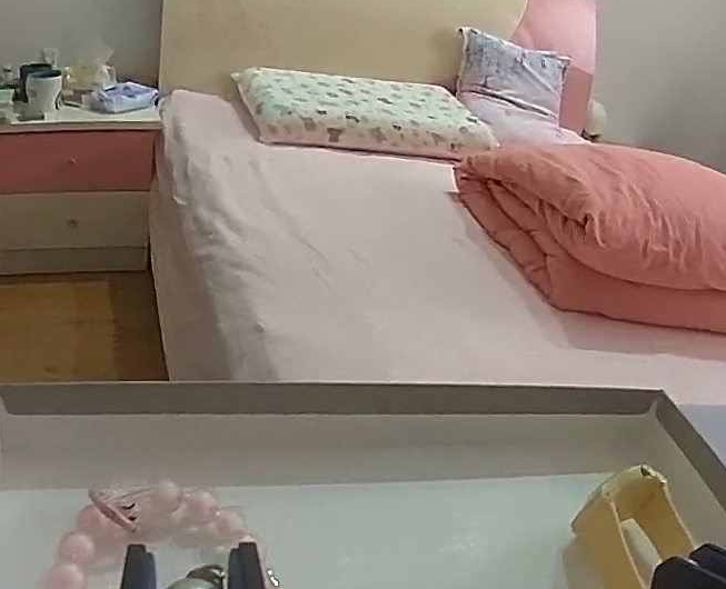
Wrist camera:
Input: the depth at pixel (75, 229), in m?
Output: 1.719m
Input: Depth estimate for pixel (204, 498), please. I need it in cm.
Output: 23.1cm
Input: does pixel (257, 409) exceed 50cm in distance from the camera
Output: no
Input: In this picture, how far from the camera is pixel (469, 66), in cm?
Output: 207.9cm
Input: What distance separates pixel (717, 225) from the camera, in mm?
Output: 1216mm
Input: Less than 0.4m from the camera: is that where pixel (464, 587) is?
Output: yes
